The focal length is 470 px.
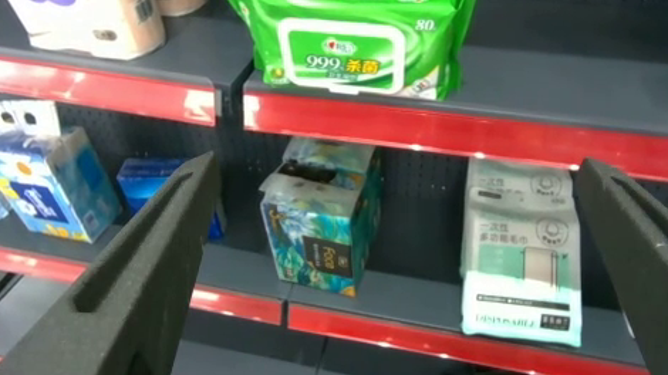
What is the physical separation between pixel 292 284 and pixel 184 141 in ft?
1.168

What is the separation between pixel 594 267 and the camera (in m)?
0.768

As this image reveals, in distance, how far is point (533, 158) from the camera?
42.7 centimetres

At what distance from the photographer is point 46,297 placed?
1.211 metres

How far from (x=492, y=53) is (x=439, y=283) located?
38.7cm

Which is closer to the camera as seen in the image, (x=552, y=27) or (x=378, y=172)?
(x=552, y=27)

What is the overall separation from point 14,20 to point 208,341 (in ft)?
2.361

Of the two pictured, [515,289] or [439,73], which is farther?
[515,289]

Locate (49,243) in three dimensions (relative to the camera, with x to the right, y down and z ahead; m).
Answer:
(-0.485, 0.096, 0.829)

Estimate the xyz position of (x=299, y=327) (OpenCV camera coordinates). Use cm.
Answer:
(-5.2, 21.6, 72.4)

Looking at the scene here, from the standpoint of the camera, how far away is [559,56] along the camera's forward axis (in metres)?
0.507

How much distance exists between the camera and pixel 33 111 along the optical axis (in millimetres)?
746

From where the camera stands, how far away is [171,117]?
496 millimetres

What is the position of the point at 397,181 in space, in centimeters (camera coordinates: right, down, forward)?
(12.0, -1.2, 87.7)

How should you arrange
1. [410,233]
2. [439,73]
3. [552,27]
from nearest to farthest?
[439,73] < [552,27] < [410,233]

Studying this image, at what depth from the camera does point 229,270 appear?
777 mm

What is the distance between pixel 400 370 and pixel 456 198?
40.0 centimetres

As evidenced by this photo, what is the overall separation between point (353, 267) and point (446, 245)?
20.9 centimetres

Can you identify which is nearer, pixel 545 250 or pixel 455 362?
pixel 545 250

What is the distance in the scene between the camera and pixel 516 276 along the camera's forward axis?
2.211 feet

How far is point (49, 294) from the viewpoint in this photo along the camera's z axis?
1.214m

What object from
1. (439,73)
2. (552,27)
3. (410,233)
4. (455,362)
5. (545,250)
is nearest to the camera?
(439,73)

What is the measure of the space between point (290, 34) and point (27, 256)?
26.52 inches
